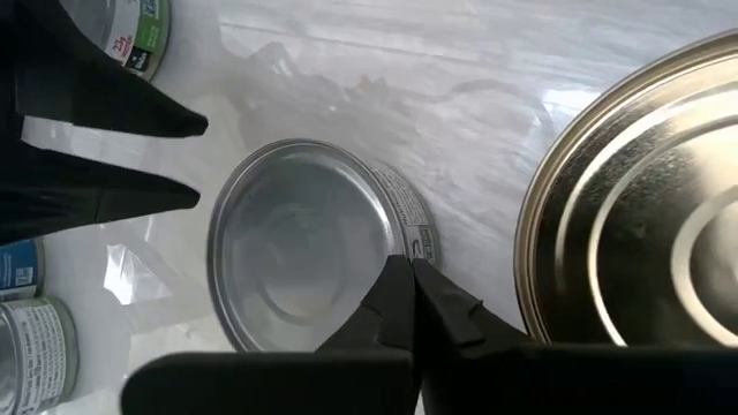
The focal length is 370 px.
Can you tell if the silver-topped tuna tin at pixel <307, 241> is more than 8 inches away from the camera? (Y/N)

N.

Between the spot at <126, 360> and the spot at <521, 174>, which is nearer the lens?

spot at <521, 174>

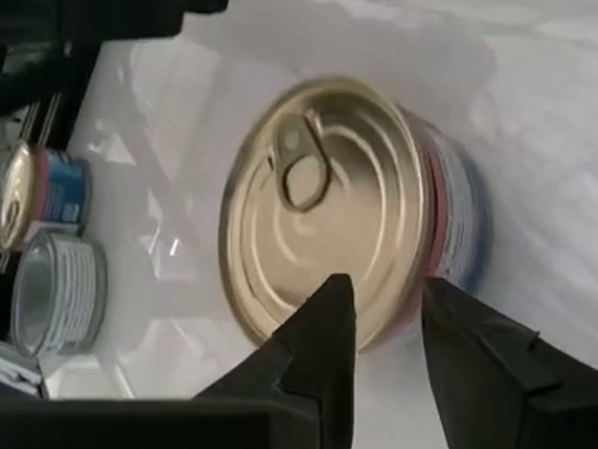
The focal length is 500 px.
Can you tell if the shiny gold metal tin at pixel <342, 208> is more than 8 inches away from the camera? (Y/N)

N.

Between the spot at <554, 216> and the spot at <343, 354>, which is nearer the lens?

spot at <343, 354>

